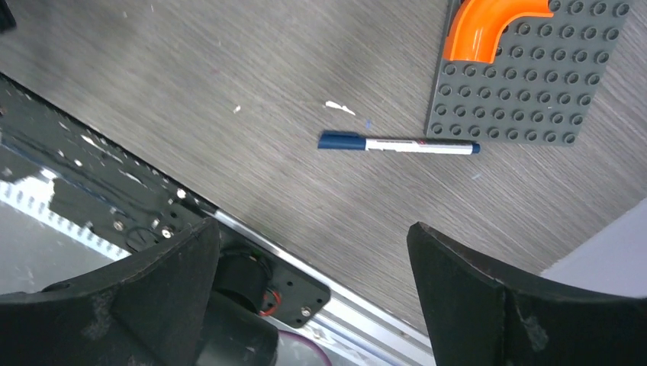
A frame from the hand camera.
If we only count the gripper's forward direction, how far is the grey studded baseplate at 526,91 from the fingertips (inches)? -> Along where the gripper points, the separation between its tips and the grey studded baseplate at 526,91 is 5.6 inches.
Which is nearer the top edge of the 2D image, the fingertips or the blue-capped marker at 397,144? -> The blue-capped marker at 397,144 is nearer the top of the 2D image than the fingertips.
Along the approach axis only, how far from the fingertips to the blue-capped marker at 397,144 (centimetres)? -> The remaining forward travel before the fingers are even with the blue-capped marker at 397,144 is 13.1 centimetres.
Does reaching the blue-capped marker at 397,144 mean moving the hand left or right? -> Relative to the gripper, the blue-capped marker at 397,144 is on the right.
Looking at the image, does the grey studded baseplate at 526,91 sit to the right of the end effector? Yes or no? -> yes
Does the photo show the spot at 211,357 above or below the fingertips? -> In the photo, the spot at 211,357 is below the fingertips.
